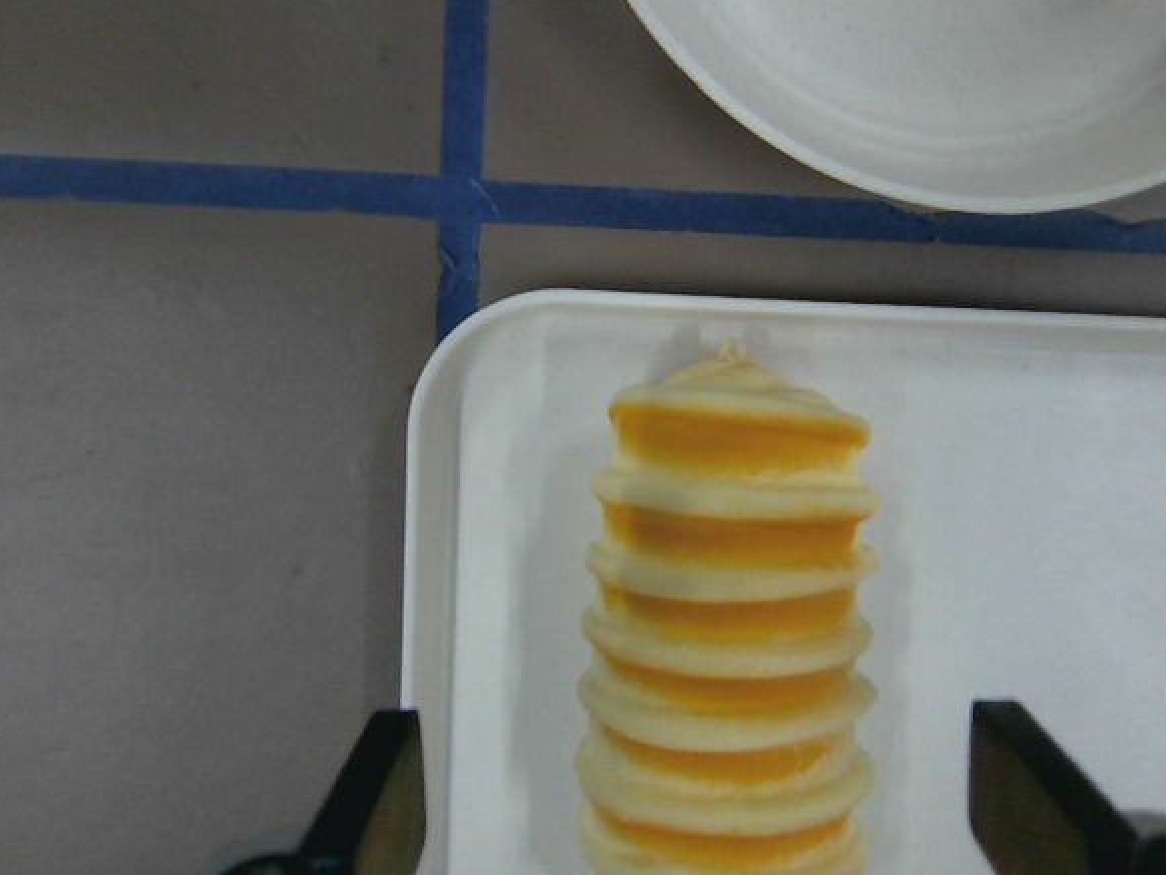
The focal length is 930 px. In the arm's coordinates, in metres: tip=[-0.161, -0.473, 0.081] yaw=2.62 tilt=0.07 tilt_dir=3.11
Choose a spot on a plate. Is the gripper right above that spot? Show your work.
Plate: pixel (959, 59)
Spot straight below the gripper: (670, 664)
Gap right in the picture: about 0.076 m
Gap up in the picture: about 0.131 m
Picture right, in the arm's axes = (cos(yaw), sin(yaw)) = (cos(2.62), sin(2.62)) = (-0.867, 0.498)
Picture up, in the arm's axes = (-sin(yaw), cos(yaw)) = (-0.498, -0.867)
Move = gap right * picture right + gap up * picture up = 0.076 * (-0.867, 0.498) + 0.131 * (-0.498, -0.867) = (-0.131, -0.076) m
Target = tip + move = (-0.161, -0.473) + (-0.131, -0.076) = (-0.292, -0.549) m
Length of the move = sqrt((-0.131)^2 + (-0.076)^2) = 0.151 m
Lined up (within 0.02 m)? 0.151 >= 0.02, so no
